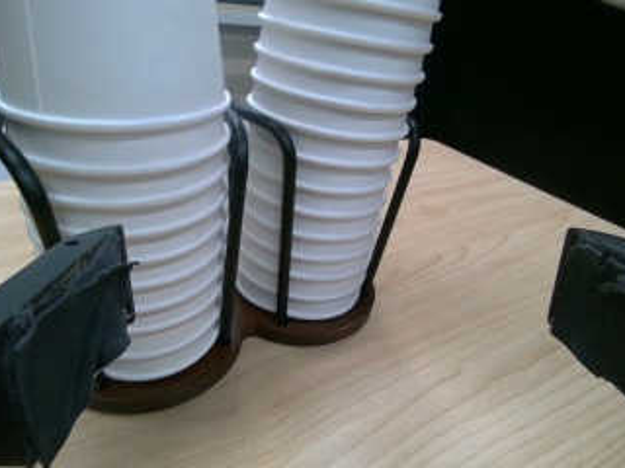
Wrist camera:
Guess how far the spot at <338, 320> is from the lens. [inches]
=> about 10.3 inches
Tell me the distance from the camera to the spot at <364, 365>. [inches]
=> about 9.8 inches
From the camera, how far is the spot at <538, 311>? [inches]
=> about 12.5 inches
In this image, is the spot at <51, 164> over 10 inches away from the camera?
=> no
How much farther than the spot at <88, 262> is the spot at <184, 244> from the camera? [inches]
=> about 3.8 inches
